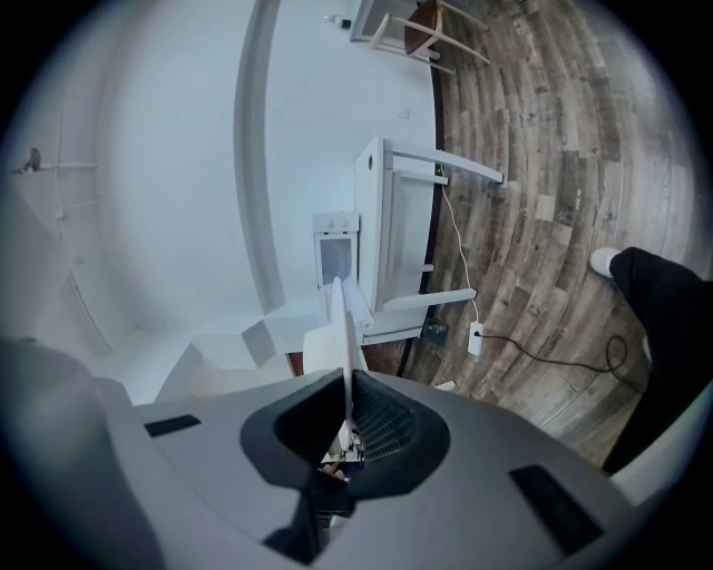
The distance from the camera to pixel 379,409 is 77 mm.
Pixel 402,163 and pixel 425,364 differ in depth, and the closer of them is pixel 402,163.
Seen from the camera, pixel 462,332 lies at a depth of 1132 mm.
